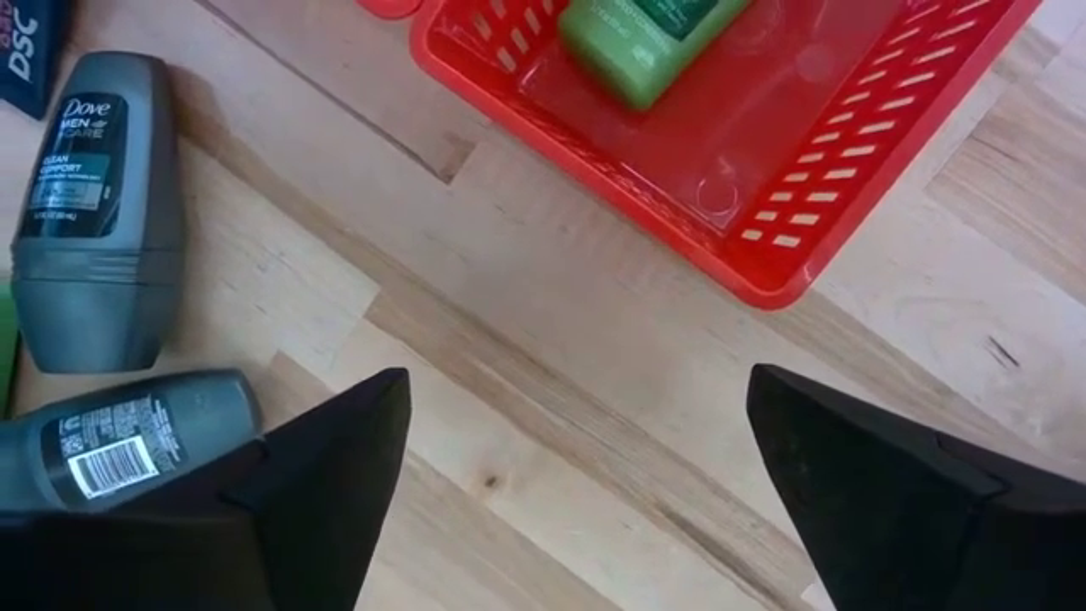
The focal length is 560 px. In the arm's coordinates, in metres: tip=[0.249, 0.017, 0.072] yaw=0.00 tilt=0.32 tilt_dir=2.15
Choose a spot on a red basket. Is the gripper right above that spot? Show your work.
Red basket: pixel (752, 168)
Where the gripper would land: (614, 336)
Offset right in the picture ≈ 0.044 m
Offset up in the picture ≈ 0.056 m
Picture right, in the arm's axes = (cos(yaw), sin(yaw)) = (cos(0.00), sin(0.00)) = (1.000, 0.000)
Picture up, in the arm's axes = (-sin(yaw), cos(yaw)) = (0.000, 1.000)
Move = offset right * picture right + offset up * picture up = 0.044 * (1.000, 0.000) + 0.056 * (0.000, 1.000) = (0.044, 0.056) m
Goal = tip + move = (0.249, 0.017) + (0.044, 0.056) = (0.293, 0.073) m
Length of the move = sqrt(0.044^2 + 0.056^2) = 0.071 m
Lined up (within 0.02 m)? 0.071 >= 0.02, so no
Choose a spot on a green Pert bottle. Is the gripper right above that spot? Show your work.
Green Pert bottle: pixel (635, 39)
Where the gripper would land: (614, 336)
Offset right in the picture ≈ 0.005 m
Offset up in the picture ≈ 0.088 m
Picture right, in the arm's axes = (cos(yaw), sin(yaw)) = (cos(0.00), sin(0.00)) = (1.000, 0.000)
Picture up, in the arm's axes = (-sin(yaw), cos(yaw)) = (0.000, 1.000)
Move = offset right * picture right + offset up * picture up = 0.005 * (1.000, 0.000) + 0.088 * (0.000, 1.000) = (0.005, 0.088) m
Goal = tip + move = (0.249, 0.017) + (0.005, 0.088) = (0.254, 0.105) m
Length of the move = sqrt(0.005^2 + 0.088^2) = 0.088 m
Lined up (within 0.02 m)? 0.088 >= 0.02, so no
